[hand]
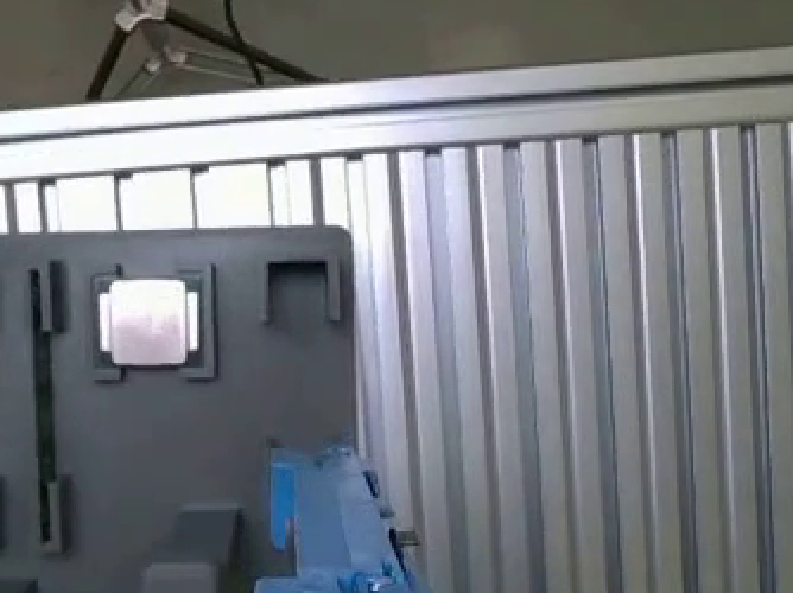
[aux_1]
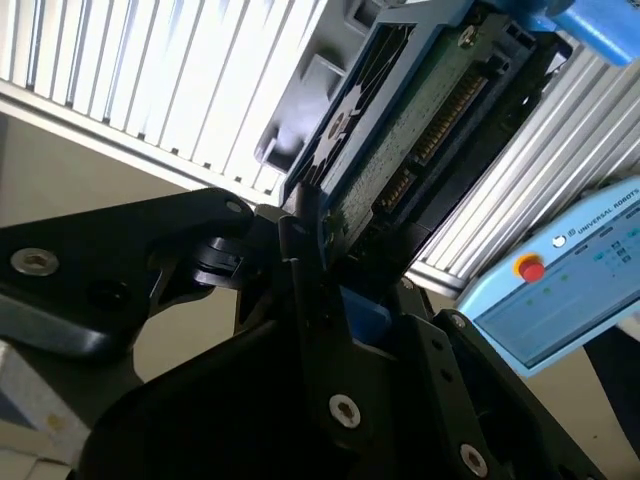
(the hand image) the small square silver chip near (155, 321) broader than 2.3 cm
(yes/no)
yes

